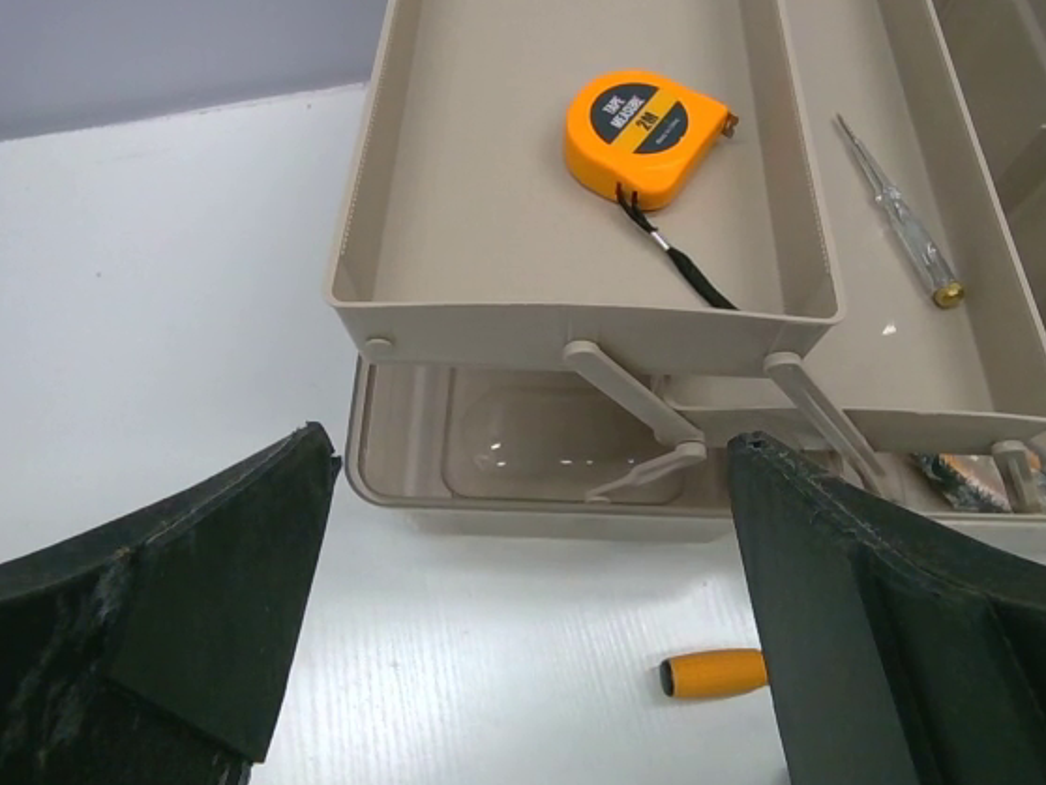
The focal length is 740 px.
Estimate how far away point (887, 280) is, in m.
0.371
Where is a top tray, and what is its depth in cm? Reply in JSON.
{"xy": [512, 124], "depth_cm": 32.3}
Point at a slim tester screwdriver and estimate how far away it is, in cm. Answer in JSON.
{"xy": [904, 214], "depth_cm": 38.5}
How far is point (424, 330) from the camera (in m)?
0.249
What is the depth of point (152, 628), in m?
0.085
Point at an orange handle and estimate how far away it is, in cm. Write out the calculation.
Pixel: (717, 671)
Edge pixels: (711, 651), (715, 698)
Span in pixels = sqrt((715 - 711)^2 + (698 - 651)^2) = 47 px
Real span: about 2.4 cm
Depth = focal length * real span / span in pixels = 740 * 2.4 / 47 = 37.8 cm
